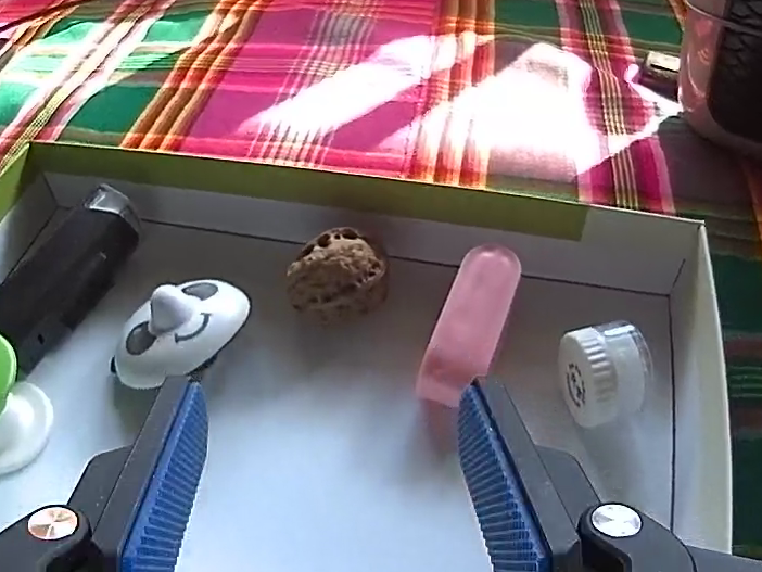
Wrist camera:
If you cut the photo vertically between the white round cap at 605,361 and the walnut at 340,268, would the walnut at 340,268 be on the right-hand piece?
no

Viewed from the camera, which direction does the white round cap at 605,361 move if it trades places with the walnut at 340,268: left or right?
left

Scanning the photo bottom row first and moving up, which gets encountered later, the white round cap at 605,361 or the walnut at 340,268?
the walnut

